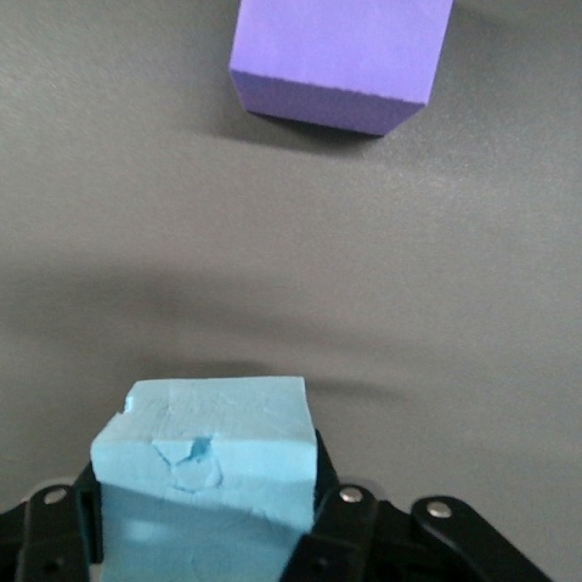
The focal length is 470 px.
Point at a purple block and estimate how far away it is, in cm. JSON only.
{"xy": [342, 56], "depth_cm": 14.3}
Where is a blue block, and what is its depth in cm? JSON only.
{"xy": [205, 467], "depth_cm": 12.9}
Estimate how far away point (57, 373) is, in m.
0.230
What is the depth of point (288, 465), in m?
0.127
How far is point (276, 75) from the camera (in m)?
0.146
